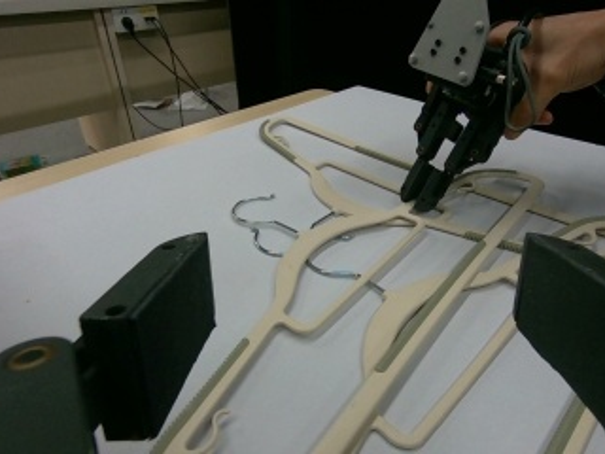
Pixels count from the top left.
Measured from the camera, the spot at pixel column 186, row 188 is 41.1 centimeters away.
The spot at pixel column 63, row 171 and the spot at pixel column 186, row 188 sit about 18.2 centimeters from each other.
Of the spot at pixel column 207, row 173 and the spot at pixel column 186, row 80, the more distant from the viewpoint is the spot at pixel column 186, row 80.
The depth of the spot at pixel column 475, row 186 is 39.7 centimeters.
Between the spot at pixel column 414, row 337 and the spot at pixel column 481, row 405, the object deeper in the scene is the spot at pixel column 414, row 337.
